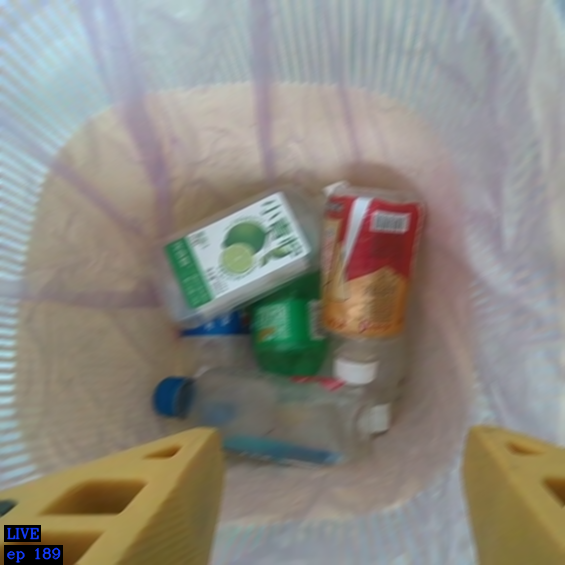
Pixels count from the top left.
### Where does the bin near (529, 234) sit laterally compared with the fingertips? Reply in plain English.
Roughly 0.063 meters to the right.

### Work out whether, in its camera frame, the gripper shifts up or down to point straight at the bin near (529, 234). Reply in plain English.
It's up.

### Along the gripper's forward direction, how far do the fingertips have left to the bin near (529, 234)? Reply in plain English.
I'd say 0.078 meters.

